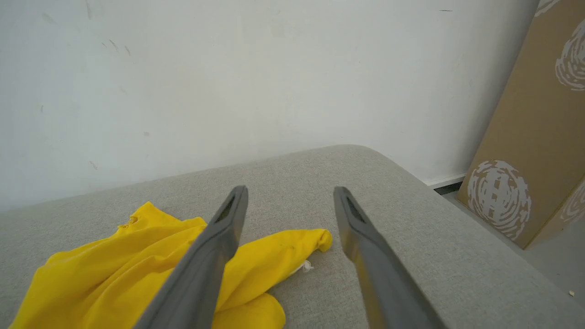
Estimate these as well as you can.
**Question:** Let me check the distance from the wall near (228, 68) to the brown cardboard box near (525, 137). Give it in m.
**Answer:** 0.692 meters

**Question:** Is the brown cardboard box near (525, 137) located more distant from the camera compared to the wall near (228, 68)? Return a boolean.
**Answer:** true

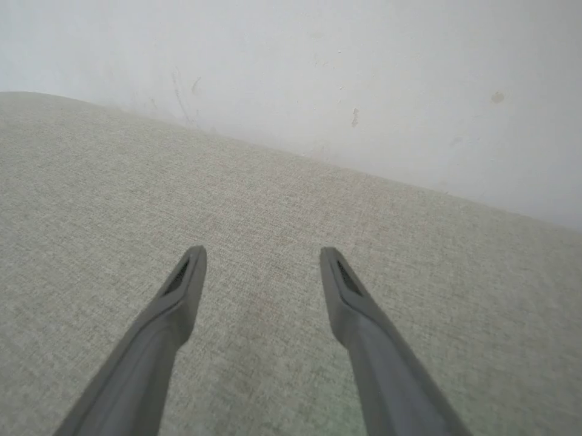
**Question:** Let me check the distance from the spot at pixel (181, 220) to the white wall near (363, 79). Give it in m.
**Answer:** 0.243 meters

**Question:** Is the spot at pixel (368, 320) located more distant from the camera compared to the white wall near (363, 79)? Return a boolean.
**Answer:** false

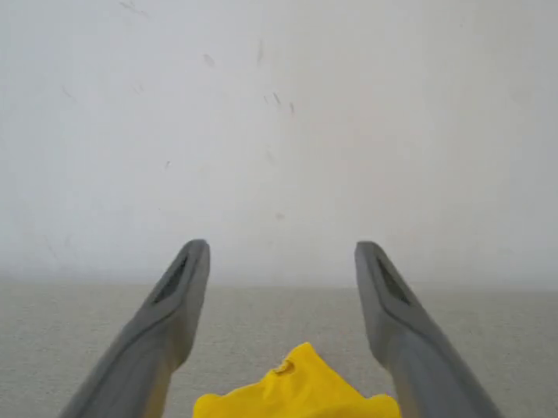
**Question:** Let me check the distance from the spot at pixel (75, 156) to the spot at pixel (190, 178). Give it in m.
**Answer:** 0.177 meters

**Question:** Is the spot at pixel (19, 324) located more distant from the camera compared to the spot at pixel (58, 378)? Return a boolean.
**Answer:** true

